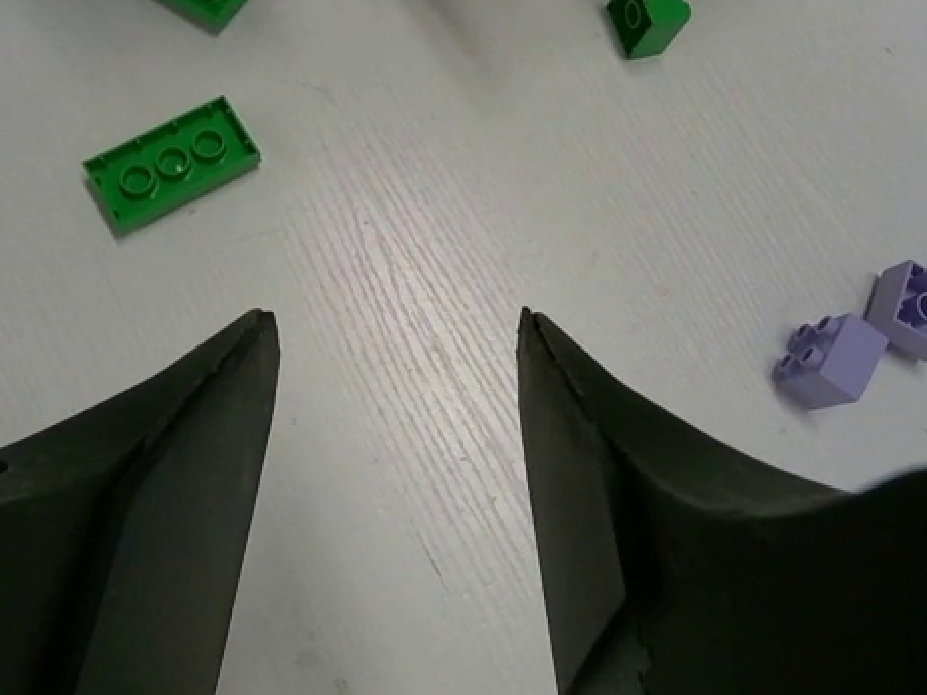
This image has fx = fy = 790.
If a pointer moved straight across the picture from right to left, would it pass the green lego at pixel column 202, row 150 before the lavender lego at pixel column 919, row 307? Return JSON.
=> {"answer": "no"}
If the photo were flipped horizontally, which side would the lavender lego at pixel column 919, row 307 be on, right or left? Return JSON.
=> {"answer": "left"}
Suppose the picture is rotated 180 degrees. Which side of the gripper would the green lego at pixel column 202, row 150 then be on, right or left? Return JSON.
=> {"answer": "right"}
